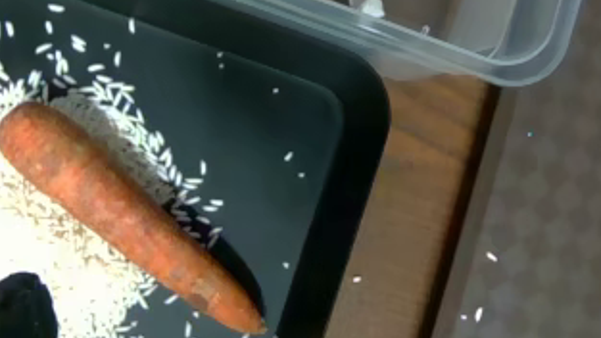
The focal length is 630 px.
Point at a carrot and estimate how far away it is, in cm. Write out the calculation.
Pixel: (50, 150)
Opposite edges: (12, 110), (229, 328)
Size in the image = √((229 − 12)² + (328 − 110)²) = 308 px
Physical size ≈ 11.8 cm
Distance from the camera = focal length × physical size / size in the image = 630 × 11.8 / 308 = 24.1 cm
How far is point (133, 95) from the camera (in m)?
0.26
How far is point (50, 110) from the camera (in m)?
0.23
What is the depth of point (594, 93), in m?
0.30
